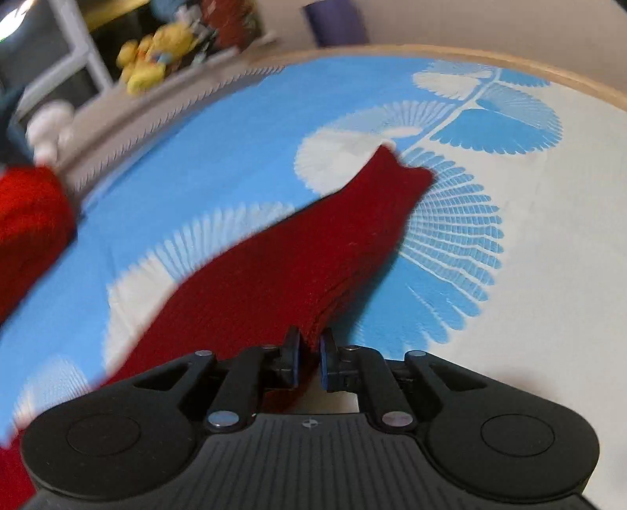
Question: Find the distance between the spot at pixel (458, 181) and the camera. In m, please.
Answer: 0.264 m

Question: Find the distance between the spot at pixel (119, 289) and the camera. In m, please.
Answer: 0.305 m

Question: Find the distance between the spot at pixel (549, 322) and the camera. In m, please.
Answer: 0.148 m

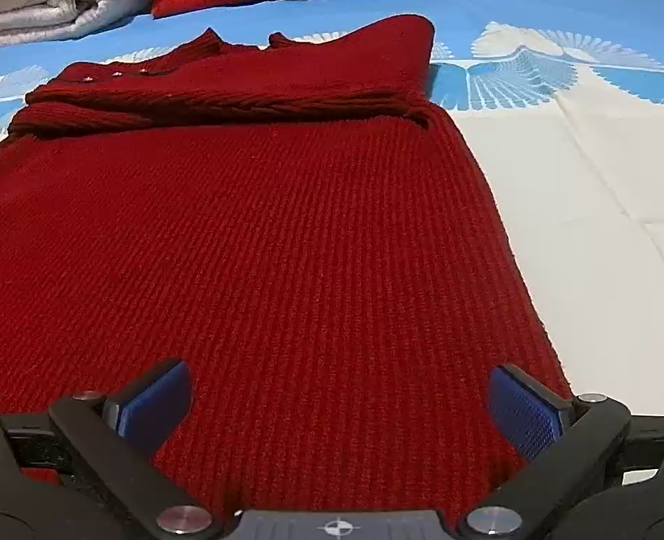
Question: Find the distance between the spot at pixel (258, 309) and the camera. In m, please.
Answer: 0.262 m

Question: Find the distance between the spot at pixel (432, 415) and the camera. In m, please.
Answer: 0.203 m

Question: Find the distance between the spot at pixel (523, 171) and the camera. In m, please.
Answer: 0.396 m

